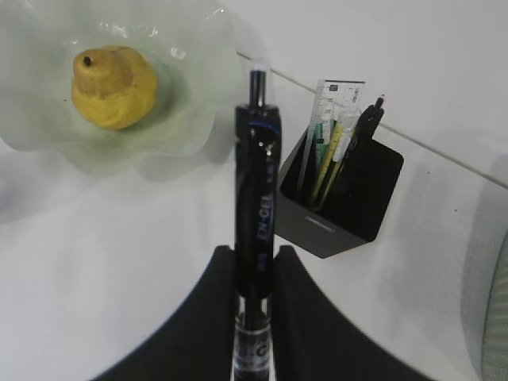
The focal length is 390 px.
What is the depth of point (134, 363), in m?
0.064
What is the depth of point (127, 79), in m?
0.323
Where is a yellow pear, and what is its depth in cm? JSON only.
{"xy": [115, 82], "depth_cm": 31.4}
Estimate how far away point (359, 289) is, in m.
0.356
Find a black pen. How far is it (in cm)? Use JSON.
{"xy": [258, 119], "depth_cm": 9.8}
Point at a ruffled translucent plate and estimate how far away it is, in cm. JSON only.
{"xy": [184, 36], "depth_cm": 39.7}
